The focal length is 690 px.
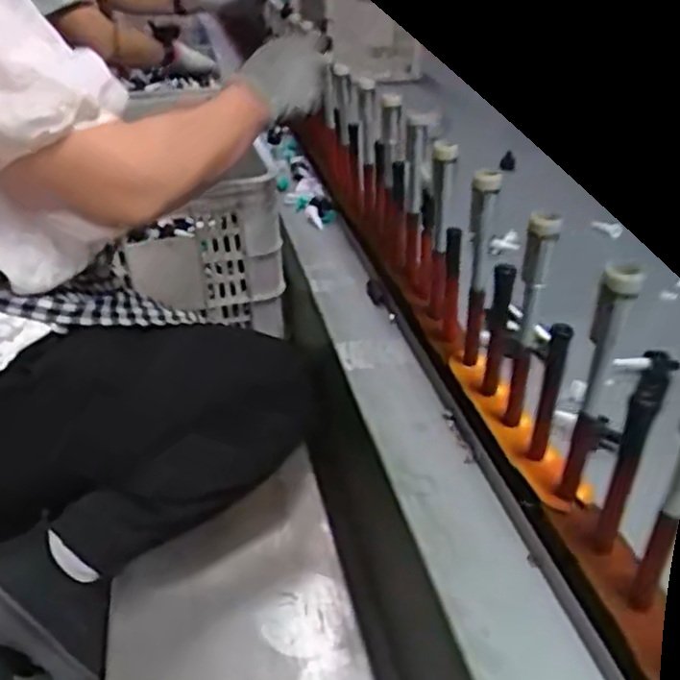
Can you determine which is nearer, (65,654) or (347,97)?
(65,654)

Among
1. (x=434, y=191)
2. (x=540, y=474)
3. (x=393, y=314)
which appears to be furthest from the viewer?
(x=393, y=314)

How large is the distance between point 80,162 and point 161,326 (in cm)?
23.1

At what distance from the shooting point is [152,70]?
166.8cm

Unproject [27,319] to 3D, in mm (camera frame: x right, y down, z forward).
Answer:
(-306, -20, 672)

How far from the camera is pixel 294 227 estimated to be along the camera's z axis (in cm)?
116.7

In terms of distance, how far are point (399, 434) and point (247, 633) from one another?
0.263 m

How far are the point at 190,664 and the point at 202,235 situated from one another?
581mm

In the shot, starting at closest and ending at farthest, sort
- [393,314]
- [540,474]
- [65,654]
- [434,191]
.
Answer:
[540,474] → [65,654] → [434,191] → [393,314]

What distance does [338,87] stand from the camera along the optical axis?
121.2 centimetres

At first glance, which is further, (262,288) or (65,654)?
(262,288)

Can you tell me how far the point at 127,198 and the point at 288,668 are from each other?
1.580ft

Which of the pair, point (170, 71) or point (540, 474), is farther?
point (170, 71)

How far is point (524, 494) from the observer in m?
0.634

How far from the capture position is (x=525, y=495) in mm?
634

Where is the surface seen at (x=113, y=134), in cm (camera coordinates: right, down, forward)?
(-19.5, -17.6, 59.1)

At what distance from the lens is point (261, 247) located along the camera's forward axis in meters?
1.046

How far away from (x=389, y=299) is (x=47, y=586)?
52.8cm

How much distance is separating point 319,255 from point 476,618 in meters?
0.664

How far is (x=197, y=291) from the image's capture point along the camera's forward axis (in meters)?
1.074

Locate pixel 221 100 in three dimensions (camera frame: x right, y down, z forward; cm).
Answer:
(-13.1, -26.5, 76.0)

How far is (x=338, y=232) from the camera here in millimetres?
1092

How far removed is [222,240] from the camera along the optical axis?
101.5 centimetres
